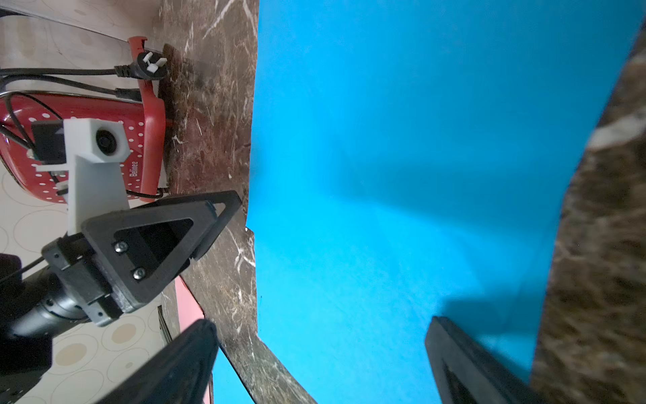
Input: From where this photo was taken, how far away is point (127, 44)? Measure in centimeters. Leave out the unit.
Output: 38.0
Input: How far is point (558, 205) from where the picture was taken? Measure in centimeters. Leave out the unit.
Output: 6.9
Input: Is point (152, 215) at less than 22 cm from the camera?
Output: Yes.
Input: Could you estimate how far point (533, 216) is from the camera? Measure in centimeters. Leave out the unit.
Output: 7.2
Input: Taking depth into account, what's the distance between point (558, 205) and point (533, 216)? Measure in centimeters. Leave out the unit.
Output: 0.7
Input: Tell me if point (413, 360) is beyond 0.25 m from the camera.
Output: No.
